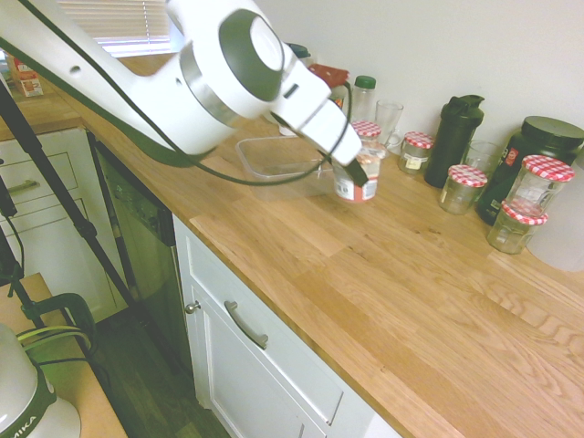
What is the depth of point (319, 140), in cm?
43.3
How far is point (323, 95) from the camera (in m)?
0.425
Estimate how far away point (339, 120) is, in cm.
43.0
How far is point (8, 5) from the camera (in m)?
0.245
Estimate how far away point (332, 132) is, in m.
0.433
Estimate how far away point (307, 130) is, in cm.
42.5
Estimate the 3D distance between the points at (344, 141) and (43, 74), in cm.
30.8
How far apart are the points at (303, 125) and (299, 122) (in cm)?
0.6
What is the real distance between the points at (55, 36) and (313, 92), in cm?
24.6
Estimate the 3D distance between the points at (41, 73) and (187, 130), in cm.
12.5
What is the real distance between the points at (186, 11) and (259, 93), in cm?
10.6
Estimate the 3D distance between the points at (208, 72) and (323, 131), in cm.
15.5
